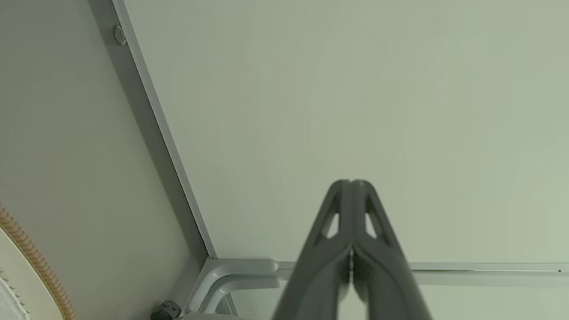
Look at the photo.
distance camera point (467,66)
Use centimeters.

58.9 centimeters

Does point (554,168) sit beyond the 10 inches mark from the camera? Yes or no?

Yes

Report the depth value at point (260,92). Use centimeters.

70.5 centimeters

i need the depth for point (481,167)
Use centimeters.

68.4 centimeters

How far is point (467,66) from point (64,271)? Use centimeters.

75.4 centimeters

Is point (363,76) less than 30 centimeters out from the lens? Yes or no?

No

